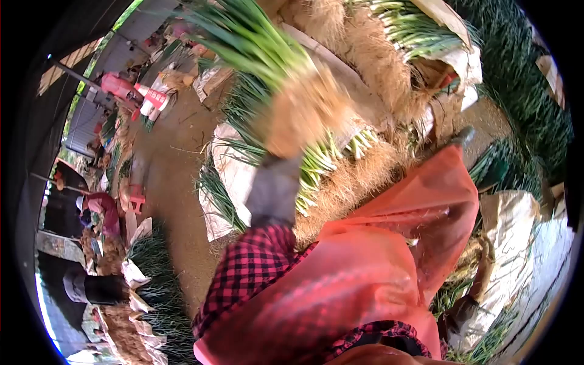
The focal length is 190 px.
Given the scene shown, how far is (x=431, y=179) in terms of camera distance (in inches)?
17.42

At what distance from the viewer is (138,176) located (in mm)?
2088

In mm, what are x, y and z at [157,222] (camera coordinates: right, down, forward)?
(-1368, 370, 1467)

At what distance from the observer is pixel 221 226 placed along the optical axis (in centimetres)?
112.8

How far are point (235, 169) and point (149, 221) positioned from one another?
1411 millimetres

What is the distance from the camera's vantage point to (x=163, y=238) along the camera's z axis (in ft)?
4.563

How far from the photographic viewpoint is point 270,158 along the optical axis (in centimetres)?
32.9

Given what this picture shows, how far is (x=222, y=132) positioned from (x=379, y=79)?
753 millimetres

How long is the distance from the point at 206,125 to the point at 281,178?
59.12 inches

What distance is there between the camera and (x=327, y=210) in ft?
1.752

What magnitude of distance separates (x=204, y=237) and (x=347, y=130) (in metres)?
1.169

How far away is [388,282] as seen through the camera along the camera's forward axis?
26.0cm

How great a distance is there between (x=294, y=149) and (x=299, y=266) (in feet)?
0.622

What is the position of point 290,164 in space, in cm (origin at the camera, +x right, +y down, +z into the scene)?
(-0.7, -3.5, 32.3)

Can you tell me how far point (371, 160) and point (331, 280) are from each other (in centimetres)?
38.2

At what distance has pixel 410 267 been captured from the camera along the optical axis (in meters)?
0.298

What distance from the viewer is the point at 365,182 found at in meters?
0.539

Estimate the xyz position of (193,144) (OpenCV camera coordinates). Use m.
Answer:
(-0.947, -0.380, 1.535)
